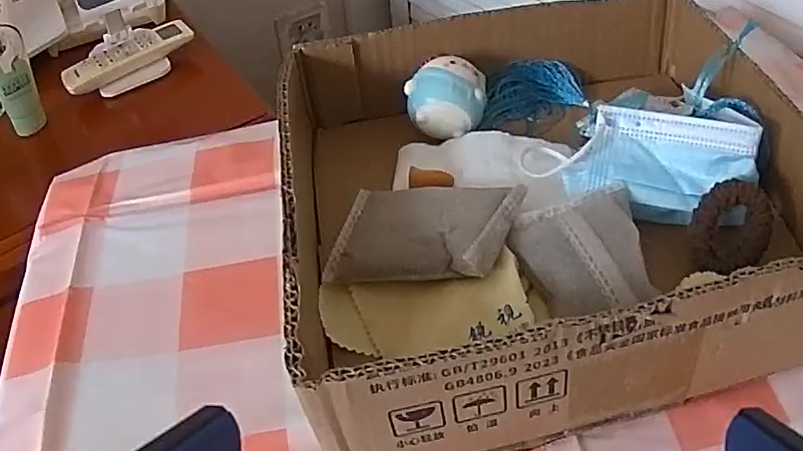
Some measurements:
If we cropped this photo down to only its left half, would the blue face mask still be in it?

no

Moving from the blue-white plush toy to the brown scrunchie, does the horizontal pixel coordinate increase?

yes

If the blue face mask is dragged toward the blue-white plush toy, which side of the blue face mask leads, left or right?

left

